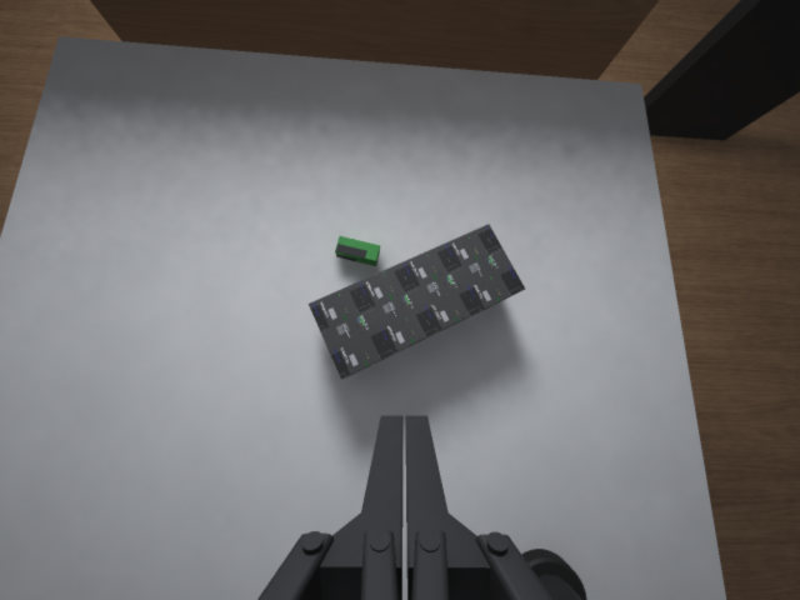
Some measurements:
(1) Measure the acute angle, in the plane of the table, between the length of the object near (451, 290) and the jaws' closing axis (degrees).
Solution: 26 deg
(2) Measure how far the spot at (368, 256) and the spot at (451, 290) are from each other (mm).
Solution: 120 mm
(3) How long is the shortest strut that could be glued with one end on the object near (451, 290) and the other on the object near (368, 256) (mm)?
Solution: 26 mm
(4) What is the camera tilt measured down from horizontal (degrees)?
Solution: 78 deg
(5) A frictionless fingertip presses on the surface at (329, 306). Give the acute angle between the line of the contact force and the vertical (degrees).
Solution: 0 deg
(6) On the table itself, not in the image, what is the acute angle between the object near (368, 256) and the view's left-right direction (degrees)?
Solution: 13 deg
